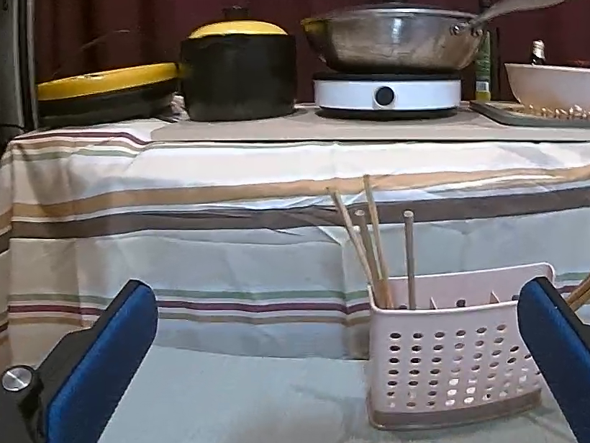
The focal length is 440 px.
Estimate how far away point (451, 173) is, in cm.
55.6
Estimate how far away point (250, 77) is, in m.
0.726
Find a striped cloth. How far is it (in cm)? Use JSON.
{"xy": [235, 233], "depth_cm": 58.1}
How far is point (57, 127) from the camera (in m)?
0.696
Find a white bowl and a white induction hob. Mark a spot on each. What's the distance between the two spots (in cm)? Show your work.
White bowl: pixel (563, 90), depth ≈ 60.0 cm
White induction hob: pixel (395, 96), depth ≈ 64.6 cm
Difference across the image ≈ 25.3 cm
Depth difference = 64.6 - 60.0 = 4.6 cm
Straight-line distance = √(difference across the image² + depth difference²) = √(25.3² + 4.6²) = 25.7 cm
